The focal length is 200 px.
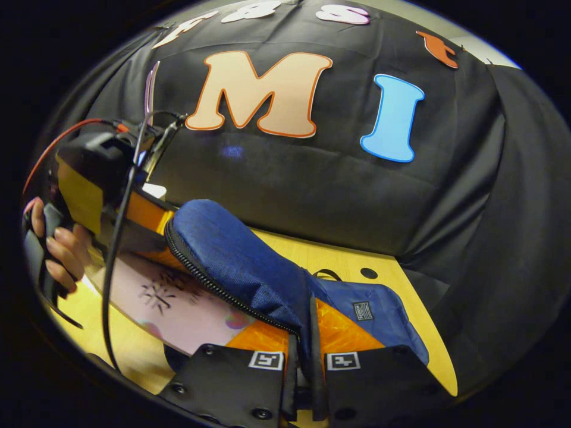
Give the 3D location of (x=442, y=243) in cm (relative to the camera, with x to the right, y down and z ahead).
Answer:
(54.9, 11.6, 49.5)

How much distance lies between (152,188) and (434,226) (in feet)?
2.578

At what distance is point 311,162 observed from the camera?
48.6 cm

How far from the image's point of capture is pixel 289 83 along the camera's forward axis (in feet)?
1.276

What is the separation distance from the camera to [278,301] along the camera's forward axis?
0.337 feet

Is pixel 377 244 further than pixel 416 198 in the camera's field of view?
Yes

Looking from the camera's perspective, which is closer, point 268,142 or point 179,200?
point 268,142

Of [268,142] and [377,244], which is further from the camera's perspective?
[377,244]

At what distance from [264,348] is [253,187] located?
505 mm

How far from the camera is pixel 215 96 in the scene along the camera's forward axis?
16.36 inches

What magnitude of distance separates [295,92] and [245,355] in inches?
21.74

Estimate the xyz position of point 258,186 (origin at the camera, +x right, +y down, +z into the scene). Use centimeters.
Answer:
(-7.9, -9.0, 54.0)

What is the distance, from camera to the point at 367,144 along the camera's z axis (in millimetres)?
439

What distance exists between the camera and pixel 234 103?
0.427 metres

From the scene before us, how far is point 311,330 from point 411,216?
549mm

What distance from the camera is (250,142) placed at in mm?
487

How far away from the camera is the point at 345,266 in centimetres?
48.7

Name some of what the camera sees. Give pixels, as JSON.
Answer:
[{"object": "pink book", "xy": [182, 303]}]
